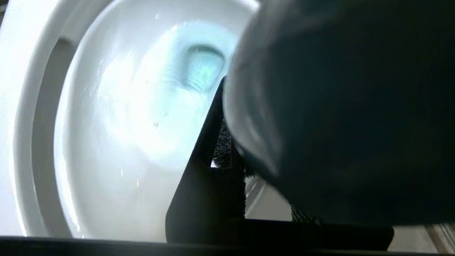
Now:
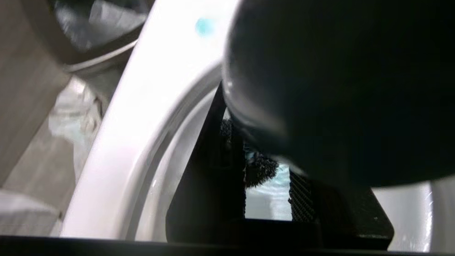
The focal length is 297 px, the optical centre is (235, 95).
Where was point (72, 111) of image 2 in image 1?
hidden
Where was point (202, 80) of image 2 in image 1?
out of view
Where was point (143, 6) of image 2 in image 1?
out of view
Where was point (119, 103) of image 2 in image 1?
[11, 17]
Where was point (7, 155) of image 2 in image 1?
out of view
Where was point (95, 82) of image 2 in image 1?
hidden
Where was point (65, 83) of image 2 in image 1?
hidden
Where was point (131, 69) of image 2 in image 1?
out of view
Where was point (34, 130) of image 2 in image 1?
hidden
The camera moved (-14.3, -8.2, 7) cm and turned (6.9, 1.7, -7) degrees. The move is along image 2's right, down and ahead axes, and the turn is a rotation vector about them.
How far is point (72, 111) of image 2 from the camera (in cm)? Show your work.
In image 1: hidden, so can't triangulate
Estimated depth ≈ 64.7 cm
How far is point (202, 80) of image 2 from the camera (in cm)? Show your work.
In image 1: out of view, so can't triangulate
Estimated depth ≈ 26.5 cm
